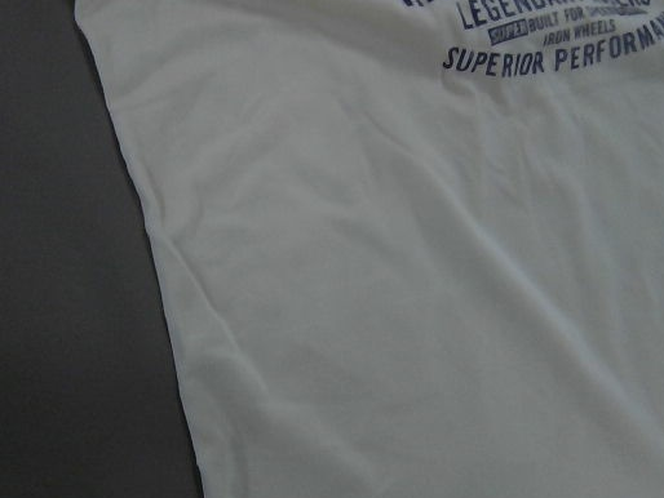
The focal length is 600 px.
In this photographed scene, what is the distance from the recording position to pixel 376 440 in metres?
0.247

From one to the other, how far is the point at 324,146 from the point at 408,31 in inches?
2.55

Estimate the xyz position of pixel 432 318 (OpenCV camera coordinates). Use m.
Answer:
(0.042, 0.029, 0.257)

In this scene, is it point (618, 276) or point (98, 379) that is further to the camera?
point (618, 276)

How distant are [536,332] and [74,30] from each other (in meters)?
0.231

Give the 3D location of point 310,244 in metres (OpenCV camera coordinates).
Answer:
(-0.009, -0.002, 0.248)

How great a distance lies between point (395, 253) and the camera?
256 mm

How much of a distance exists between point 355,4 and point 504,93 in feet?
0.254

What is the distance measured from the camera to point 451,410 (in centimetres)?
25.5

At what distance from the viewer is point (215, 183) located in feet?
0.791

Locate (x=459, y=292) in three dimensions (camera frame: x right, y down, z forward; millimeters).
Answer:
(55, 19, 261)

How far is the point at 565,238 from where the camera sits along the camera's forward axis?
10.72 inches

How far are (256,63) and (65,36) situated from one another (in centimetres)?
7.6

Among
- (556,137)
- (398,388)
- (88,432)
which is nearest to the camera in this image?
(88,432)

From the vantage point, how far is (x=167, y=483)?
0.227 meters

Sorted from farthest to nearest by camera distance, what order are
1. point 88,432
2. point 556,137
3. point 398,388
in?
point 556,137, point 398,388, point 88,432

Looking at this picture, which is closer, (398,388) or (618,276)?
(398,388)

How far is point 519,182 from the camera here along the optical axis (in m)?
0.271

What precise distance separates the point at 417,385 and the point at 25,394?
0.152 meters

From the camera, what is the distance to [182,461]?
9.05 inches

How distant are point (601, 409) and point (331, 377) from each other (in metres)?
0.122

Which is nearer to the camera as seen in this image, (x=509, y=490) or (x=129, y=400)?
(x=129, y=400)

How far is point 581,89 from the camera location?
0.281 metres
